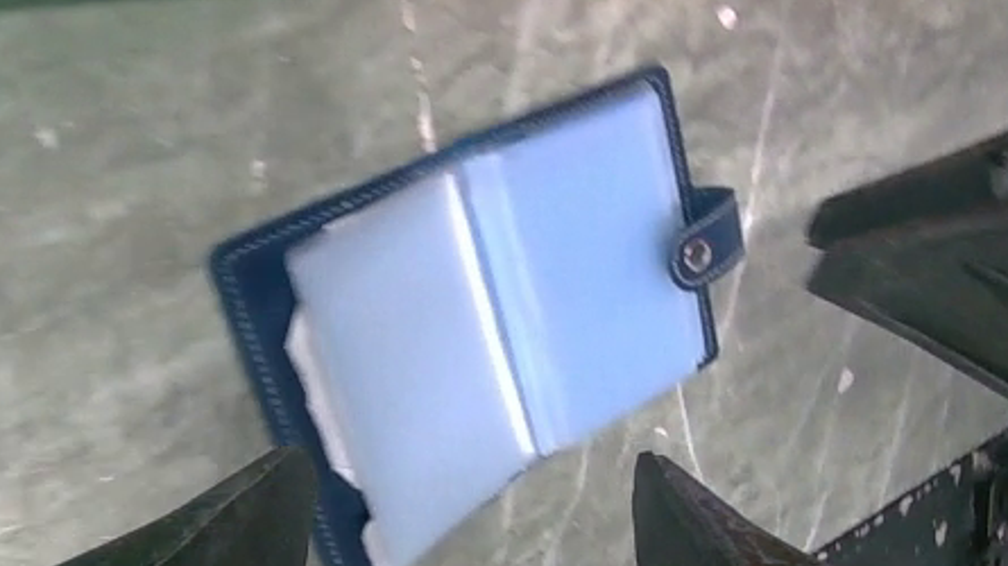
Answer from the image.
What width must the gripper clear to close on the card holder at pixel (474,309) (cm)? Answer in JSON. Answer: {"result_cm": 9.7}
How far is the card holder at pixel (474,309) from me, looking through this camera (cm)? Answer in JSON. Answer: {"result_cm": 25.6}
